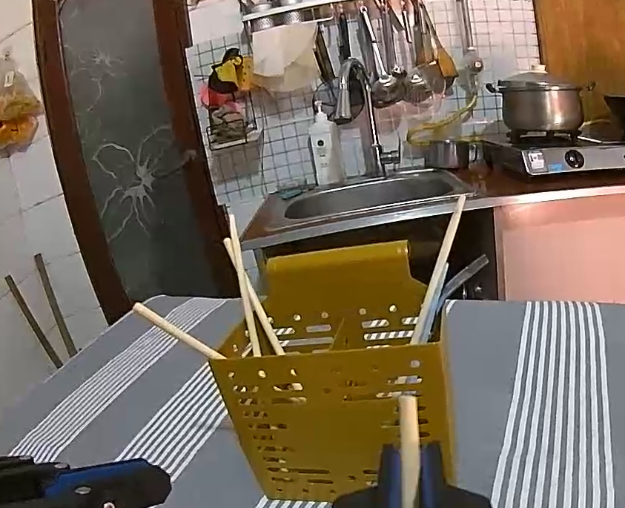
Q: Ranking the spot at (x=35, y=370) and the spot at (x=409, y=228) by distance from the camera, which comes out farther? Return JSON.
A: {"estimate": "spot at (x=35, y=370)"}
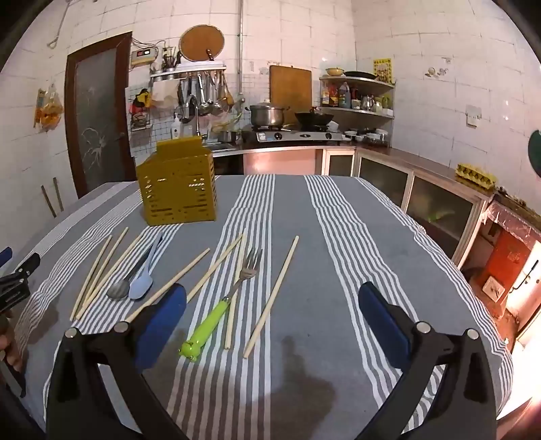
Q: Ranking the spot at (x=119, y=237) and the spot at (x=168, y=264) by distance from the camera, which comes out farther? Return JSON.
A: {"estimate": "spot at (x=119, y=237)"}
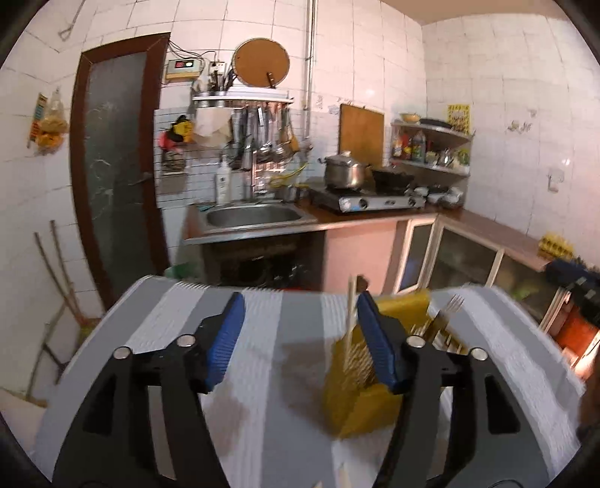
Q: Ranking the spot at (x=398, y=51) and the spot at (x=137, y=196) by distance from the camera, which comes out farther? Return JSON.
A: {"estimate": "spot at (x=398, y=51)"}
